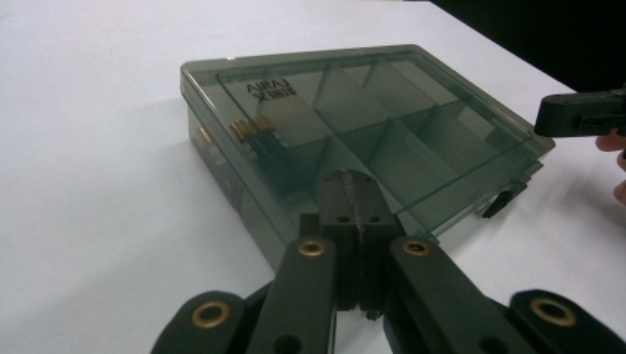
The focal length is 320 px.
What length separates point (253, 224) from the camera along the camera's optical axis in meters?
0.15

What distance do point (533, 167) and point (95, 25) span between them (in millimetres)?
319

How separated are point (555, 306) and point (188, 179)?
15.8cm

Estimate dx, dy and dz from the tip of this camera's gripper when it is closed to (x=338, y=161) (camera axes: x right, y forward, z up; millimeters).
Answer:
(3, 39, 15)

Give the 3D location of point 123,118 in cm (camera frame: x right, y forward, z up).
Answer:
(-11.0, 18.4, 3.4)

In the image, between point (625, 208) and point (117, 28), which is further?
point (625, 208)

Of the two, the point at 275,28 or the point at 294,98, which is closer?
the point at 294,98

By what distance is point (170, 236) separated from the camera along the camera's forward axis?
0.475ft

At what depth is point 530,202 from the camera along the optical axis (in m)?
0.24

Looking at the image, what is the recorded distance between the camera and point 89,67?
205 mm

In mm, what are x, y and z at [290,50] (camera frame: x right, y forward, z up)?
(-21, 295, 117)

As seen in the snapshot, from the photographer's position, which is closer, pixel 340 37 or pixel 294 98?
pixel 294 98

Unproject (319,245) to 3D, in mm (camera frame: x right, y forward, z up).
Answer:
(1, 73, -16)

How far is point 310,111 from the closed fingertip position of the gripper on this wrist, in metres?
0.07

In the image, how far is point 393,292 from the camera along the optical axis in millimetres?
71

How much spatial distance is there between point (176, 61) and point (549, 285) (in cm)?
29.0

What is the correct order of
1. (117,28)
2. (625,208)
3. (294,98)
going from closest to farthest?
(294,98) < (117,28) < (625,208)

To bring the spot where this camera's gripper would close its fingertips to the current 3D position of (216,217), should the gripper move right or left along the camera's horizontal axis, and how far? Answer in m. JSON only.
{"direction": "left", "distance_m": 0.058}

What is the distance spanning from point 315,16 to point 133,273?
33.7cm

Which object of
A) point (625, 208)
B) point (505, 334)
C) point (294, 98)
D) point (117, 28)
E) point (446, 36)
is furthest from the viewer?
point (446, 36)

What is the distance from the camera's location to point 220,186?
17.0 centimetres

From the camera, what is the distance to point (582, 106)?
0.19 m

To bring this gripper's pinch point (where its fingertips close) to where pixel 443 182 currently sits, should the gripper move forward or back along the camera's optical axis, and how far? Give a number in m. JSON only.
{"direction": "forward", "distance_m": 0.045}

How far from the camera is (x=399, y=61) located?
25.6cm

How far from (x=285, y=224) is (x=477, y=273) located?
0.442 ft

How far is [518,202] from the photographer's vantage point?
23.9 cm

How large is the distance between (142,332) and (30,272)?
0.05 m
